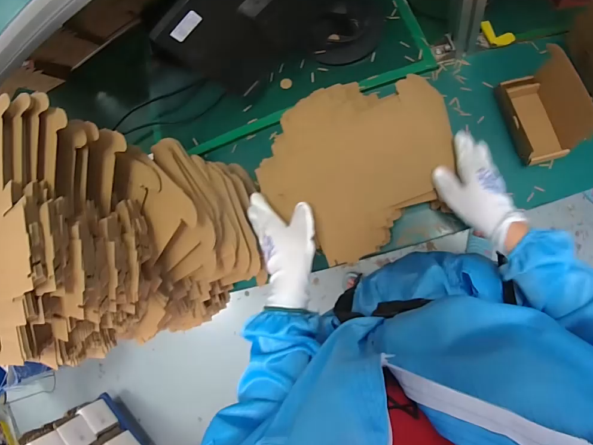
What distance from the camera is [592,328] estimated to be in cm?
24.2

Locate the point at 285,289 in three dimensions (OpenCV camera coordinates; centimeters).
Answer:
(-1.4, 8.0, 43.5)

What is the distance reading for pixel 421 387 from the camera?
20.2 cm

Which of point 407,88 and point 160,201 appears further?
point 407,88

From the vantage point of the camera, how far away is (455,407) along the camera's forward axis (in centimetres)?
17.7

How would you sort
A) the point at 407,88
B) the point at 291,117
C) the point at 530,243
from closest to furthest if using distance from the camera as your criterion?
the point at 530,243
the point at 407,88
the point at 291,117

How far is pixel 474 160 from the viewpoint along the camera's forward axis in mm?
458

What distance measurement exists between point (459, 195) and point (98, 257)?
0.423 m

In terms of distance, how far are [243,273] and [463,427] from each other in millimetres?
410

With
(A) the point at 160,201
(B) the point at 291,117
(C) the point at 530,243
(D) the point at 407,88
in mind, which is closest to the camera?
(C) the point at 530,243

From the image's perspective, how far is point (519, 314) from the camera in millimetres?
298

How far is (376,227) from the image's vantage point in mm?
522

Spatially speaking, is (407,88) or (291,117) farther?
(291,117)

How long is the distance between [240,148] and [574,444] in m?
0.708

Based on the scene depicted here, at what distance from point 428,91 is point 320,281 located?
3.409ft

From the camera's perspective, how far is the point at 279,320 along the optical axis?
16.14 inches

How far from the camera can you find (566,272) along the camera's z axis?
12.64 inches

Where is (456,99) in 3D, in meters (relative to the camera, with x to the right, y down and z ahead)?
(0.284, -0.219, 0.587)

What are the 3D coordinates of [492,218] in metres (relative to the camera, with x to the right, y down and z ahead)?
(0.236, -0.004, 0.402)

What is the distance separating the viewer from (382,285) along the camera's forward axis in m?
0.469

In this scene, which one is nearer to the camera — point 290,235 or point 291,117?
point 290,235

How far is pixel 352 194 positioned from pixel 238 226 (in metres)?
0.172

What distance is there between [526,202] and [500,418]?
49.6cm
